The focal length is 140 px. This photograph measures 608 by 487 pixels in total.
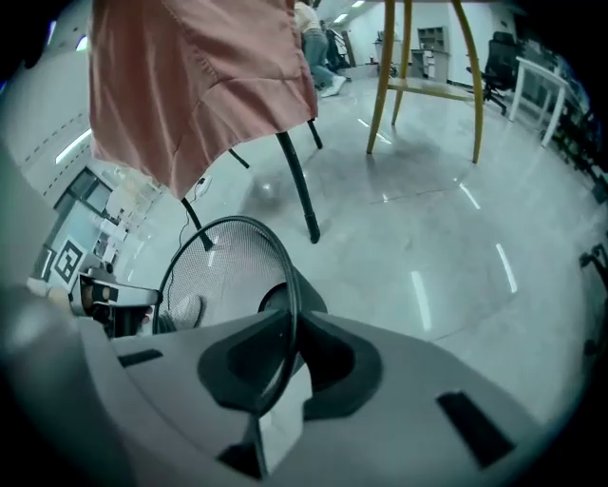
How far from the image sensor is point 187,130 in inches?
7.45

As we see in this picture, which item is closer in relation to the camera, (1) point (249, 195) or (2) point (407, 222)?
(2) point (407, 222)

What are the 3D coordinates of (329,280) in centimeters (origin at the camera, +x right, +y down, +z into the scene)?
(7.5, 8.9, 34.3)

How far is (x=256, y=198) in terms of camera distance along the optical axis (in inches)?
24.18

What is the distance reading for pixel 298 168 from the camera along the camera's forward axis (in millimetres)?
307

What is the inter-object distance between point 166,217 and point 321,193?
1524mm

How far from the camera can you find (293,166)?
0.30m

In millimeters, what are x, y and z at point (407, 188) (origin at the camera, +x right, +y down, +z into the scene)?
(346, -175, 378)

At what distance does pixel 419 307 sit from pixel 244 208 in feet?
2.27

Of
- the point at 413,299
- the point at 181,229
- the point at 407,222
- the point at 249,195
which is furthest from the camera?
the point at 181,229

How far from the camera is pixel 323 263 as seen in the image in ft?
1.21

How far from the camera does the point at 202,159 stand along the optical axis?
263mm

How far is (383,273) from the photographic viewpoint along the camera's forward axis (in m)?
0.30

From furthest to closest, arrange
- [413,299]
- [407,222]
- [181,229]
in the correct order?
[181,229]
[407,222]
[413,299]

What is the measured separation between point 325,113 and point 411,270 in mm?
1275

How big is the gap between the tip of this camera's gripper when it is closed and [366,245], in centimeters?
30.6

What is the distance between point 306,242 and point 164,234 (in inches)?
48.57

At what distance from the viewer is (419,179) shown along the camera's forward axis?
377 millimetres

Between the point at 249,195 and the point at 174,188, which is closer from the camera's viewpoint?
the point at 174,188

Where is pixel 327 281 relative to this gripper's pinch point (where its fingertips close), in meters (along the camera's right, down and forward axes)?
(0.078, 0.039, 0.237)

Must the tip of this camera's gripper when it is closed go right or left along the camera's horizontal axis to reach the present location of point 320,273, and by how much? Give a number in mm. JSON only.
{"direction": "right", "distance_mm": 63}

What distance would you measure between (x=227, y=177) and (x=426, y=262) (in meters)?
1.12

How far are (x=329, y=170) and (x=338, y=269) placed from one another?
16.03 inches

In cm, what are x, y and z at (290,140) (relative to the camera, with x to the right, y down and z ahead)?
(-1.7, -22.2, 26.9)

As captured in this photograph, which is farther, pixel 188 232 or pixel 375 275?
pixel 188 232

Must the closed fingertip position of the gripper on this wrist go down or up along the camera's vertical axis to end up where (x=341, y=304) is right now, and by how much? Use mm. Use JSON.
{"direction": "down", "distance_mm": 86}

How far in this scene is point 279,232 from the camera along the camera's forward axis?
18.46 inches
